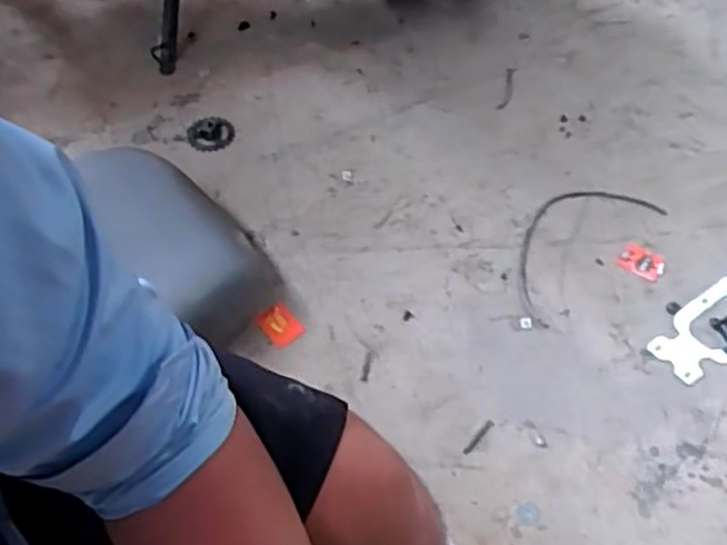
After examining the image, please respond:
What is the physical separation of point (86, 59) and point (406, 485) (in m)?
1.222

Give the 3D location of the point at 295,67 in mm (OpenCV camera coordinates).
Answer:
(-130, -391, 1439)

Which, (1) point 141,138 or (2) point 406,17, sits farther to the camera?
(2) point 406,17

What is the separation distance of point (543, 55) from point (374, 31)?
0.336 meters

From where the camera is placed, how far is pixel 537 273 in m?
1.200

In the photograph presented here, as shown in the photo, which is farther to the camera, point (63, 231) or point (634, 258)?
point (634, 258)

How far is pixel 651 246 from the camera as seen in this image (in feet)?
4.022

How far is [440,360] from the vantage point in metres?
1.105

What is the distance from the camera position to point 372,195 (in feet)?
4.190

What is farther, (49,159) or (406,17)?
(406,17)

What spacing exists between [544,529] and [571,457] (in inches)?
4.14

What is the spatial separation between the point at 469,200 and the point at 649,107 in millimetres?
415

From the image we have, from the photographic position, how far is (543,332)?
113.5 centimetres

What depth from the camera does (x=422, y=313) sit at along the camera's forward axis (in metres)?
1.151

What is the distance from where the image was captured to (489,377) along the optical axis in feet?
3.573

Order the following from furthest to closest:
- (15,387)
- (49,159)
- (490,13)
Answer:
(490,13), (49,159), (15,387)

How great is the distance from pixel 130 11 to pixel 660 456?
124.3 cm

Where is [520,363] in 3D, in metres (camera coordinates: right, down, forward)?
(0.230, 0.133, 1.104)

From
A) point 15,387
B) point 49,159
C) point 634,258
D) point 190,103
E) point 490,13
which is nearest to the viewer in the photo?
point 15,387

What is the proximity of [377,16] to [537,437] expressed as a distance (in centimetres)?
91.9

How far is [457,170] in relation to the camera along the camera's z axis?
51.46 inches

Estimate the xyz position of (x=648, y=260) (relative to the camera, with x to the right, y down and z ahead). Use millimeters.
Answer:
(457, -19, 1209)

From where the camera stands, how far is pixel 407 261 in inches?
47.04
